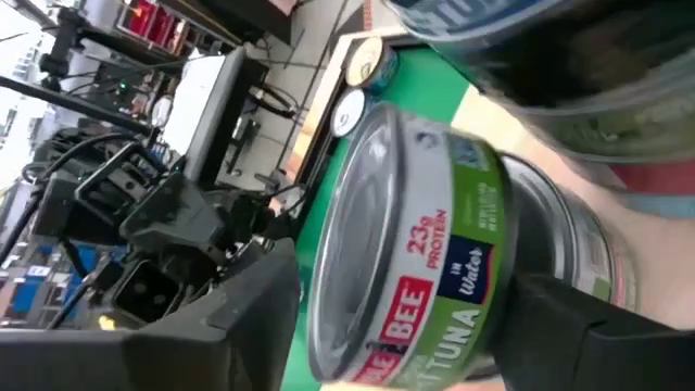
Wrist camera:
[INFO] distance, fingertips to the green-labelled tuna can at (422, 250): 3.3 cm
